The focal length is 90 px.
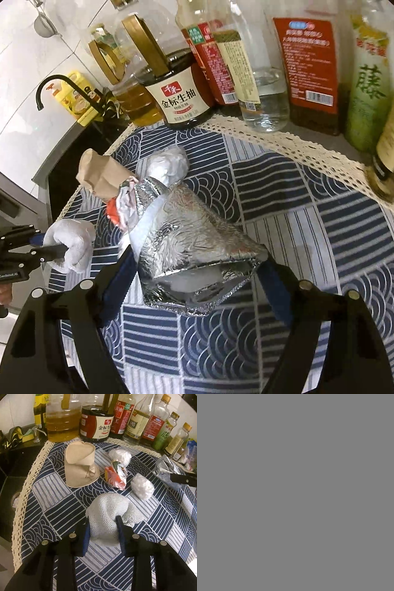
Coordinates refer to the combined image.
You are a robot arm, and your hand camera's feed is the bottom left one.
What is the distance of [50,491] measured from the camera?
181mm

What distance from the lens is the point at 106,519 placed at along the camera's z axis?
3.76 inches

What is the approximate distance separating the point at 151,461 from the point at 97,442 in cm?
19.5

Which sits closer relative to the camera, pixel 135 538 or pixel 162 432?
pixel 135 538

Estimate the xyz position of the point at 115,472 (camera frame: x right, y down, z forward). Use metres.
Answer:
(0.032, -0.040, 0.180)

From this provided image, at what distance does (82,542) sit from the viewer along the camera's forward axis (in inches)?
2.84

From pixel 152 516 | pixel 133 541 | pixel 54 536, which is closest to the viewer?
pixel 133 541

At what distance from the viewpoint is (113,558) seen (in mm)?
140

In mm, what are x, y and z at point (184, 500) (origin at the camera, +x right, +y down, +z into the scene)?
(304, 26, 226)

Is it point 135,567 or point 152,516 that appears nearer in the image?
point 135,567

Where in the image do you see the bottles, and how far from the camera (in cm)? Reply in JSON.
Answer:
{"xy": [97, 422], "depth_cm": 20.5}

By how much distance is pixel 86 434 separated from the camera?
0.25 metres

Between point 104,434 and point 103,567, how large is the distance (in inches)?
13.32

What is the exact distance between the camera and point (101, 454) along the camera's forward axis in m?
0.25

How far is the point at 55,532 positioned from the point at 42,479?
0.403 ft

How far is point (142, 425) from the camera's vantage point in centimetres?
21.7

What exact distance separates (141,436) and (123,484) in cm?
22.5

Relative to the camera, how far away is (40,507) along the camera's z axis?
0.16 metres

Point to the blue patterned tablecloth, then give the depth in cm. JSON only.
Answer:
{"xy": [165, 523], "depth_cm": 18.2}
